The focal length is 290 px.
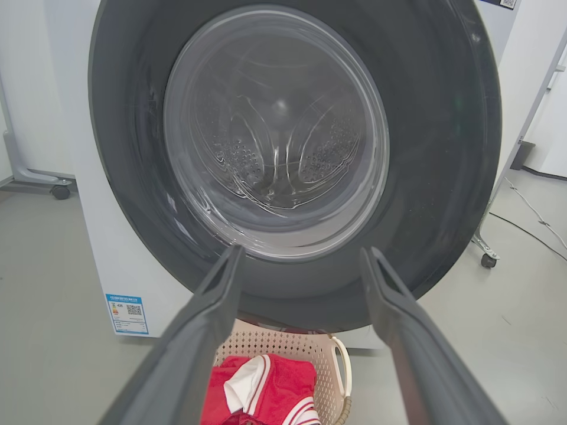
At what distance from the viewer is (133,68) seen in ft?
1.210

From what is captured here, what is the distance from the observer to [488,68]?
0.221 metres

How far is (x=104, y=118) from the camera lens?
1.319ft

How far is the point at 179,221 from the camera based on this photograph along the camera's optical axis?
1.492 feet

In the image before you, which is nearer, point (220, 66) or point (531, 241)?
point (220, 66)

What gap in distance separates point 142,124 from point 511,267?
50.60 inches

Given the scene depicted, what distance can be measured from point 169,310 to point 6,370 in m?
0.251

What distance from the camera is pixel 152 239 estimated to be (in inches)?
17.19

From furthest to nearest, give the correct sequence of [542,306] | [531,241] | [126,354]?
[531,241], [542,306], [126,354]

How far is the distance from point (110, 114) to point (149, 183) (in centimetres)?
10.1

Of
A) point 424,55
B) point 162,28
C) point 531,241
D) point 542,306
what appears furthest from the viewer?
point 531,241

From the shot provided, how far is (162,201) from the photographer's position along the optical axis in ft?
1.470

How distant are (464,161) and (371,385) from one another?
571 millimetres

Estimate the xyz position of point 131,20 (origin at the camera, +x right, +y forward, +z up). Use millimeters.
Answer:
(-168, 336, 214)

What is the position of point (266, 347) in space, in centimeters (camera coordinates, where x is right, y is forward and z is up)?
(-3.1, 54.0, -25.9)

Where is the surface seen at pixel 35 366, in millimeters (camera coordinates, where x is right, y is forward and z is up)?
(-401, 467, -248)

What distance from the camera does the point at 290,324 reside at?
15.16 inches

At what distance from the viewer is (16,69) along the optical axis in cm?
85.5

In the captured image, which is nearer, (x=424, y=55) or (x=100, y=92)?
(x=424, y=55)

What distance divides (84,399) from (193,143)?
431 millimetres

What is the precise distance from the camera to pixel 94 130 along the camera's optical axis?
1.317ft
